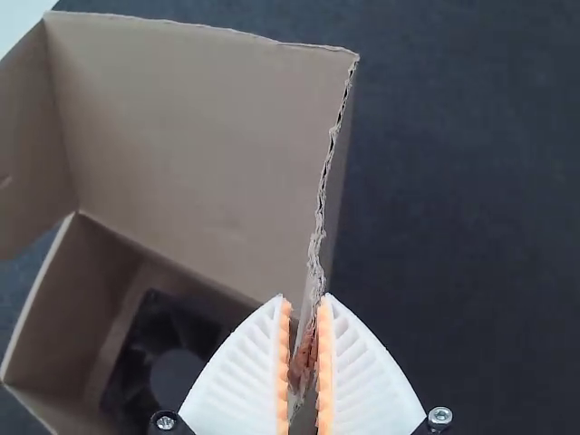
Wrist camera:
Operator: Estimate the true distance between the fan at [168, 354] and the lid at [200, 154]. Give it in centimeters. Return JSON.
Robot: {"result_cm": 14.5}
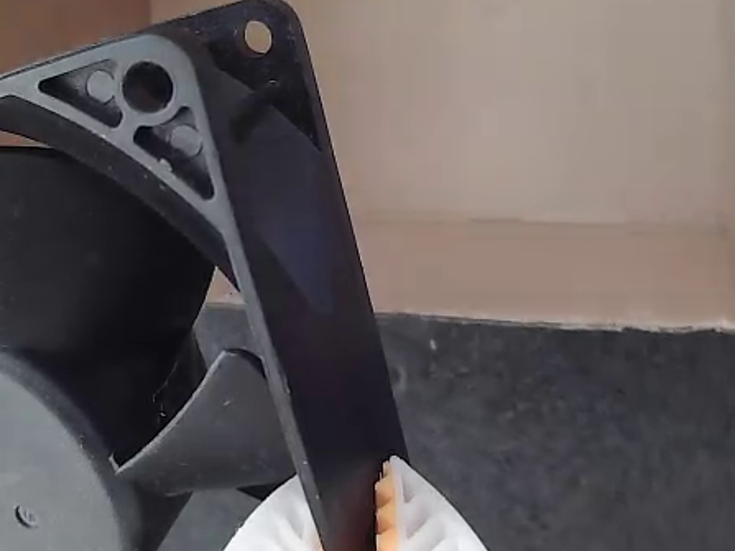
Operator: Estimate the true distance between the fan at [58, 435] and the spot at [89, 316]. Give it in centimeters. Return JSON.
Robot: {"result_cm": 1.8}
